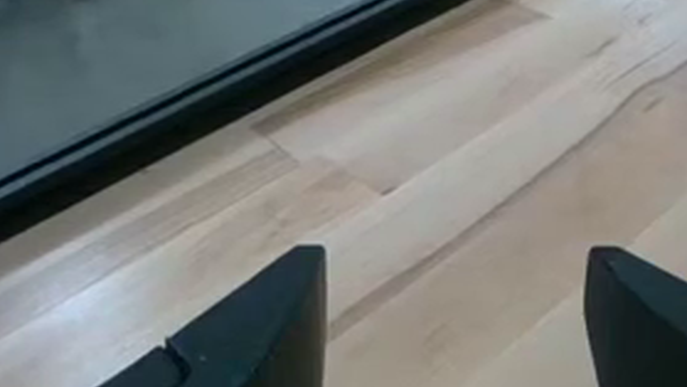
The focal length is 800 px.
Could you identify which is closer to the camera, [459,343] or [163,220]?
[459,343]

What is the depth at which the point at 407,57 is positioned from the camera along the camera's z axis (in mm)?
409

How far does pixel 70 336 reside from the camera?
0.289 meters

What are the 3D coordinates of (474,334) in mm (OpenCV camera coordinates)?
(43, 46, 265)

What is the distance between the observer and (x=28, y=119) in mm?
2053

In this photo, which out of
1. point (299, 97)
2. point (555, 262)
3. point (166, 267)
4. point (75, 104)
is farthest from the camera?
point (75, 104)

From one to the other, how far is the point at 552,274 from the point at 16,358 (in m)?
0.188

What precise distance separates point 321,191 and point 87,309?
0.101 m

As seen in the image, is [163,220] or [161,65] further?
[161,65]

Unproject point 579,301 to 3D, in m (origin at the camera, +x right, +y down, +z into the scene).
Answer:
(0.080, 0.036, 0.269)

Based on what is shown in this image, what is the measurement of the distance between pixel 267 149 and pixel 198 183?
1.38 inches

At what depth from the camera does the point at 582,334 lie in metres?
0.259

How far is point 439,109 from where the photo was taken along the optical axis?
0.369 metres

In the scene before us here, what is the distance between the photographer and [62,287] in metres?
0.309

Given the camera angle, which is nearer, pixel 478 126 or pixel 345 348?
pixel 345 348

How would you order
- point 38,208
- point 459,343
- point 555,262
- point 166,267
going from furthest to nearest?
point 38,208 > point 166,267 > point 555,262 > point 459,343

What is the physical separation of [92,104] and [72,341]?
6.180 ft

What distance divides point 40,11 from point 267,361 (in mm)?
2728

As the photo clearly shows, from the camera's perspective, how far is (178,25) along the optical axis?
2.348 metres

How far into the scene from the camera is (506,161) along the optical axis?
333mm

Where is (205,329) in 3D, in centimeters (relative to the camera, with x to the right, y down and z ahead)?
(-1.4, 1.3, 8.1)

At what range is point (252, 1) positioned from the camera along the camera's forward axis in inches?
95.50

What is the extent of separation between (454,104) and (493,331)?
0.451 ft
